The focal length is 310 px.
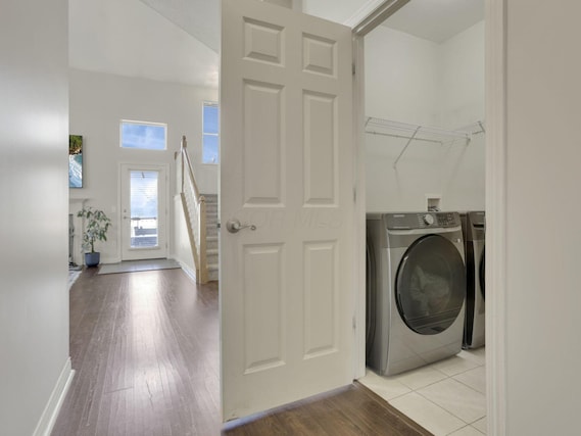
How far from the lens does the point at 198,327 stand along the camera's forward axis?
2.70 metres

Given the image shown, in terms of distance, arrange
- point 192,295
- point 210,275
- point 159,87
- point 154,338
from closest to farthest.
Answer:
point 154,338
point 192,295
point 210,275
point 159,87

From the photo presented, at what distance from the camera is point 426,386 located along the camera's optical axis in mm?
1843

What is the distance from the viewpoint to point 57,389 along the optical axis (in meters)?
1.54

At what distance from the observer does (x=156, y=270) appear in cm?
537

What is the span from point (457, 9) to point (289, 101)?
2188mm

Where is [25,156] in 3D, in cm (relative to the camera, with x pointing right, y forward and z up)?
(-107, 118, 25)

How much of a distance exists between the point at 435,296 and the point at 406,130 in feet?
5.27

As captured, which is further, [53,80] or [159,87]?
[159,87]

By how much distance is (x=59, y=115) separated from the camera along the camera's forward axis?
169 cm

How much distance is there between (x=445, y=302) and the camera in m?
2.11

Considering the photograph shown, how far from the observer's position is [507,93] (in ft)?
3.34

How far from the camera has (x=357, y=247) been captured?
1.82 meters

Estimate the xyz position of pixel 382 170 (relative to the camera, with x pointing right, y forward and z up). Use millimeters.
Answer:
(845, 2866, 444)

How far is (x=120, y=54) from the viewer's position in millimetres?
5437

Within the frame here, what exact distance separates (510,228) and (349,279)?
36.2 inches

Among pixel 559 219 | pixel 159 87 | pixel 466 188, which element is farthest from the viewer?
pixel 159 87

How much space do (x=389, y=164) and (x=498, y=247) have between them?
6.46 ft

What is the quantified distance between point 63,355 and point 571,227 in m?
2.38

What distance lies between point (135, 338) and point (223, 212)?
1.69m

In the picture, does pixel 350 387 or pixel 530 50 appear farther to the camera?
pixel 350 387

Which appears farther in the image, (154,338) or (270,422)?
(154,338)

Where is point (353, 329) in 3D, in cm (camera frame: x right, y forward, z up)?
(37, 182, -66)
